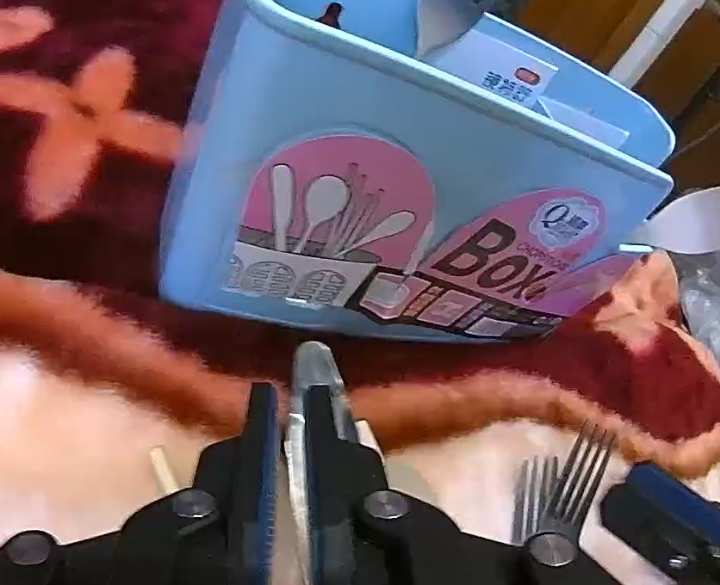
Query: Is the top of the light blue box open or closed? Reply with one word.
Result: Open
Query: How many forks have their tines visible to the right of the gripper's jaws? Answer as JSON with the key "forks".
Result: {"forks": 2}
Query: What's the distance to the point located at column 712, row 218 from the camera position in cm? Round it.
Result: 19
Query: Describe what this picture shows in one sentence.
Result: A black robotic gripper holds a shiny metal utensil in front of a light blue chopsticks box, with forks lying nearby on a dark red, orange and cream patterned blanket.
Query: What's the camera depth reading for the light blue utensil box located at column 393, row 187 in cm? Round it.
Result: 13
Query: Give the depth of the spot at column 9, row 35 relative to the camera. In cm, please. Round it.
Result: 19
